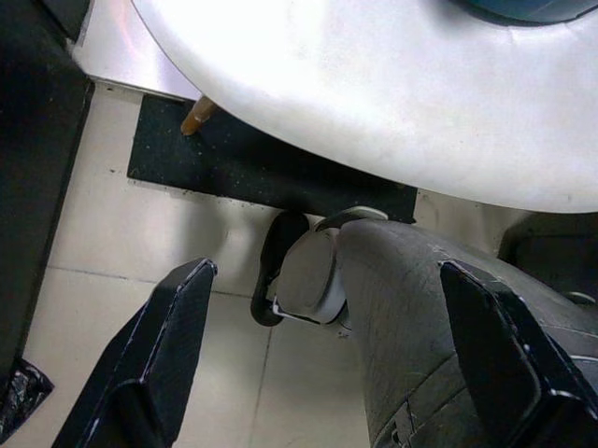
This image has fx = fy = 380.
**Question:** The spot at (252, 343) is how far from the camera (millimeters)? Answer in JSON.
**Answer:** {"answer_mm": 657}

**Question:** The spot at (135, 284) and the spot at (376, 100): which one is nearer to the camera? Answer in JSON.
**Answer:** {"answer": "spot at (376, 100)"}

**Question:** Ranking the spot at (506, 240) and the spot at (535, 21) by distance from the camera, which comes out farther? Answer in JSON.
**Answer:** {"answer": "spot at (506, 240)"}

